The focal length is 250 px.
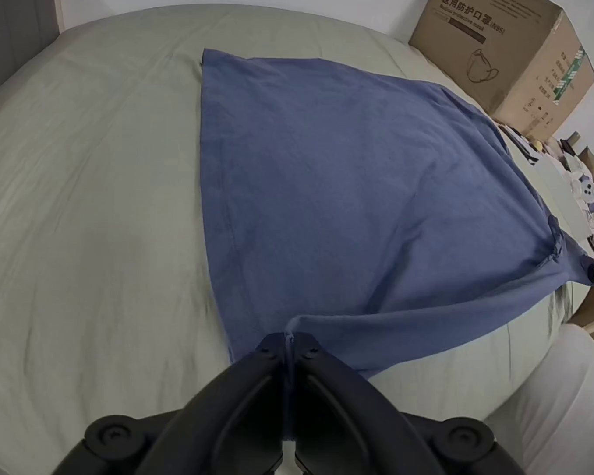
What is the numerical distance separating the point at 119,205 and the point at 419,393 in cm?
28.3

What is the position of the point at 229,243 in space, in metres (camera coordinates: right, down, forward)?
(-0.049, 0.005, 0.176)

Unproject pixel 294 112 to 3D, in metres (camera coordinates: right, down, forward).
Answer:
(-0.003, -0.149, 0.272)

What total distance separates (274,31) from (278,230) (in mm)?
557

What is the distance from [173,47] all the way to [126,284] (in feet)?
1.482

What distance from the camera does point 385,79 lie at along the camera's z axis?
398mm

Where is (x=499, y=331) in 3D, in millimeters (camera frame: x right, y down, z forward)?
(214, 101, 195)

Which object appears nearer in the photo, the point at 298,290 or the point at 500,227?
the point at 298,290

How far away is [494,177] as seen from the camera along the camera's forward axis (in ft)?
1.051

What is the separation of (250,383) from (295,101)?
307mm

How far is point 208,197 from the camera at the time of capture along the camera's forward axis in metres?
0.192

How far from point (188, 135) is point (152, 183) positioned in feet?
0.226

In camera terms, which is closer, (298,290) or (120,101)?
(298,290)

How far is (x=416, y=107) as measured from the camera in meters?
0.362

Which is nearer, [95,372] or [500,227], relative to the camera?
[95,372]

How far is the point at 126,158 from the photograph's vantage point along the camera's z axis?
0.195m

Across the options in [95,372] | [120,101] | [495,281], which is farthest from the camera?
[120,101]

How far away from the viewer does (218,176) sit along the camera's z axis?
204 millimetres

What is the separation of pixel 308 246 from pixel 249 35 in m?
0.514

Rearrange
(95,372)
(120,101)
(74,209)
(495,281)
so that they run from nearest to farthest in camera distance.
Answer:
1. (95,372)
2. (74,209)
3. (495,281)
4. (120,101)

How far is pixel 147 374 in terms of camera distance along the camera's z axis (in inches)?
4.79

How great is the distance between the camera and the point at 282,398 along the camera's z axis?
8.6 centimetres

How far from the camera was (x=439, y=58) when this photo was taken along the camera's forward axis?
2.383 feet
